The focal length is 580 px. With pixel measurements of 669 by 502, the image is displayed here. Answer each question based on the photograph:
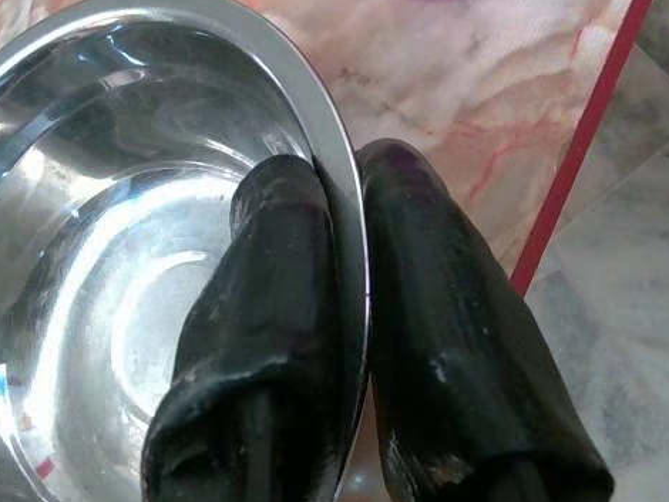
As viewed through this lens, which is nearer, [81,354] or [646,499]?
[81,354]

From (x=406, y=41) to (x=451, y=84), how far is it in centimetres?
2.5

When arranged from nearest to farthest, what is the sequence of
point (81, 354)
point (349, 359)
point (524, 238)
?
point (349, 359) → point (524, 238) → point (81, 354)

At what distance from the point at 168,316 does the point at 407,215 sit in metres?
0.097

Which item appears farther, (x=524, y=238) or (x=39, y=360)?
(x=39, y=360)

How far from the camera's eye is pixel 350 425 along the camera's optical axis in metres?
0.071

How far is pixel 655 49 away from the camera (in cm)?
93.0

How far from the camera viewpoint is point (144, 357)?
15.1cm

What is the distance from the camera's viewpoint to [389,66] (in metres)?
0.166

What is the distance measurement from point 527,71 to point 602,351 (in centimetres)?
76.3

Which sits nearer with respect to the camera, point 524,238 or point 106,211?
point 524,238

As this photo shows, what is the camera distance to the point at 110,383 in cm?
15.3

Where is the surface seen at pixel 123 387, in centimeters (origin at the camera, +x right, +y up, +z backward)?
(-5.6, -3.6, -15.1)

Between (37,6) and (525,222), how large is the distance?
0.310 meters

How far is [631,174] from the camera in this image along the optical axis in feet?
2.880

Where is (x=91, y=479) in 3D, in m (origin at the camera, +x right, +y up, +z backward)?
(-0.062, -0.058, -0.147)

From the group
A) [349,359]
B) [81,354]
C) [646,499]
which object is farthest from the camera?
[646,499]

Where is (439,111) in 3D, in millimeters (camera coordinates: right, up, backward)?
(28, 37, -151)

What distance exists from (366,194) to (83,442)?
11.3 centimetres

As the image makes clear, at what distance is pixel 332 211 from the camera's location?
8.3 cm

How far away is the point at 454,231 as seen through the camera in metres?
0.070

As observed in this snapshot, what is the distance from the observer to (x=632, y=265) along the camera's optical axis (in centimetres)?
83.1
